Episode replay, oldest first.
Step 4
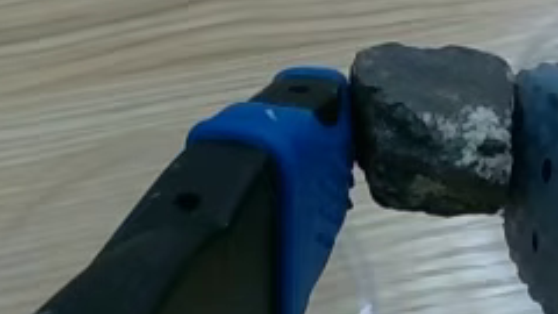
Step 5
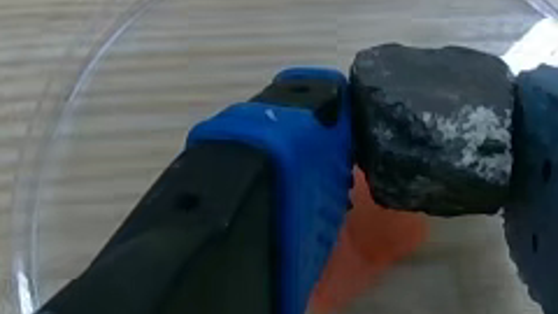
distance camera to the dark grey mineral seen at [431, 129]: 12.6 cm
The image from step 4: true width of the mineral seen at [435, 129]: 2.3 cm
